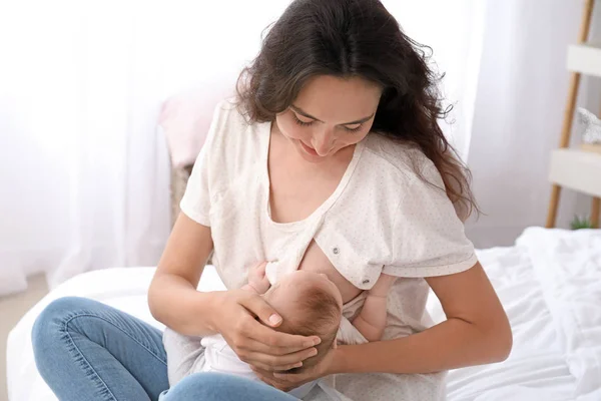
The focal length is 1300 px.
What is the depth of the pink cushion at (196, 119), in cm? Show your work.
Endpoints: (222, 81), (174, 166)
Real size ≈ 22.4 cm
Size in pixels = √((222 − 174)² + (166 − 81)²) = 98 px
Distance = focal length × real size ÷ size in pixels = 1300 × 22.4 ÷ 98 = 297.1 cm
